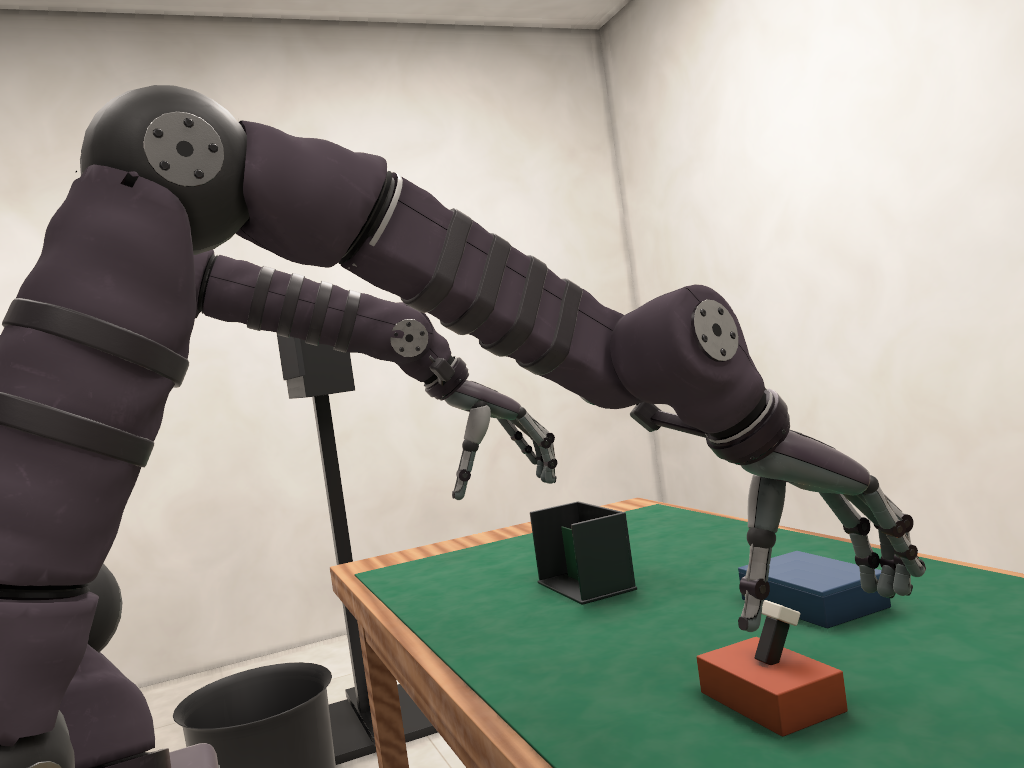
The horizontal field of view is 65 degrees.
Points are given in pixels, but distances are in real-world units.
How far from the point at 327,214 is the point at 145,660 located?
3.668 meters

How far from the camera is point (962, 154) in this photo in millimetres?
2622

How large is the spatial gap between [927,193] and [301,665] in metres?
2.603

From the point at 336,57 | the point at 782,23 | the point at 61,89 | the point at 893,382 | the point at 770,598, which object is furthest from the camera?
the point at 336,57

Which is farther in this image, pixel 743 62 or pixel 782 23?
pixel 743 62

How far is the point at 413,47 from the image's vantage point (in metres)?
4.108

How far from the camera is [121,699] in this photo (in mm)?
721

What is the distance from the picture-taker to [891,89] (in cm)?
283.4

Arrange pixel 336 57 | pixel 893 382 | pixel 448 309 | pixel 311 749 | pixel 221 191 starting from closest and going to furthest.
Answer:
pixel 221 191 < pixel 448 309 < pixel 311 749 < pixel 893 382 < pixel 336 57

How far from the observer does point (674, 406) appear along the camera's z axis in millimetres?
600

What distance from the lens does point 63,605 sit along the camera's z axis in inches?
16.19

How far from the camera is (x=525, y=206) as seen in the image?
14.186 ft

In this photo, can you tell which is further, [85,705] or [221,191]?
[85,705]

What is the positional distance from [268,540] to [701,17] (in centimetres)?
316.2

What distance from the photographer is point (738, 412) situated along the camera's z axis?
0.583 meters

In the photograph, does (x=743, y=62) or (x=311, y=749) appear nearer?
(x=311, y=749)

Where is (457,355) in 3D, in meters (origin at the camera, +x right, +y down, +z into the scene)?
(-0.282, -0.148, 4.154)

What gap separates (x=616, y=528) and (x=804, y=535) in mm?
453

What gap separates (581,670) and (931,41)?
2.564 metres

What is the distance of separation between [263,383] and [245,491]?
0.510 metres

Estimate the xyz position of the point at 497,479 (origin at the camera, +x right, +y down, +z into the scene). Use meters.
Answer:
(-0.076, 0.503, 4.220)

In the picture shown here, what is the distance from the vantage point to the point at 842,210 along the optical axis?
3.109 m

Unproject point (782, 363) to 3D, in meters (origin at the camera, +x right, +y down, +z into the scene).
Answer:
(1.192, -0.090, 3.535)
